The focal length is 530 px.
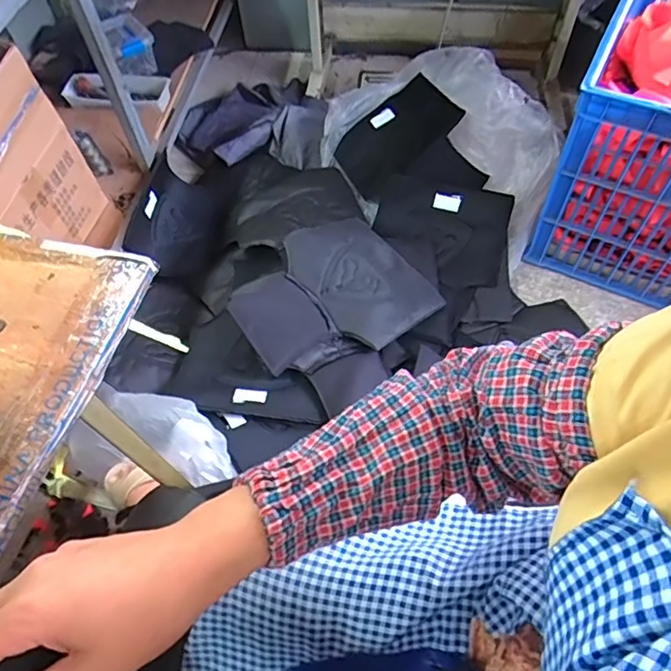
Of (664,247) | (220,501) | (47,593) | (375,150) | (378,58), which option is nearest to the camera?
(47,593)

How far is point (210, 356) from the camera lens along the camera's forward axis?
1186 millimetres

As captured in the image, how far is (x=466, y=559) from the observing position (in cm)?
44.1

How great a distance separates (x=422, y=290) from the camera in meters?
1.271

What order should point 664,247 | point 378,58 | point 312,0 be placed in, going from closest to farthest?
point 664,247 < point 312,0 < point 378,58

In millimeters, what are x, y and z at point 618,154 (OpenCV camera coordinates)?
(567, -362, 1070)

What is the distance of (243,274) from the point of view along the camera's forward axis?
1.293 meters

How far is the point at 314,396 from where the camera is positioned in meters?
1.110

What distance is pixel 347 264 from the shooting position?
124.5 centimetres

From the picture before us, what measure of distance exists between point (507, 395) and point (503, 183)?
1.179 meters

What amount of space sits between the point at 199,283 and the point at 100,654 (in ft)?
3.919

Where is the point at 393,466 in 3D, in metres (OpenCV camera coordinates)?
(0.035, 0.079, 0.324)

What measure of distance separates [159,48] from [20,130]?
74.3 centimetres

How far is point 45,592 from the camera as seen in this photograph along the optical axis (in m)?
0.260

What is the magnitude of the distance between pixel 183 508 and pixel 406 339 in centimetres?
71.4

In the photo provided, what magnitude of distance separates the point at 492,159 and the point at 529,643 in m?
1.235

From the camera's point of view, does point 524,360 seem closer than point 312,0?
Yes

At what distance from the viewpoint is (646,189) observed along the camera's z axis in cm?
109.7

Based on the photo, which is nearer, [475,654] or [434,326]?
[475,654]

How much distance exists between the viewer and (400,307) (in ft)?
4.001

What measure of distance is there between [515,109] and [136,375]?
1126mm

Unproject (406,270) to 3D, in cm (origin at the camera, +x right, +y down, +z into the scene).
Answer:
(17.2, -15.6, 128.7)

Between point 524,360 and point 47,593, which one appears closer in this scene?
point 47,593
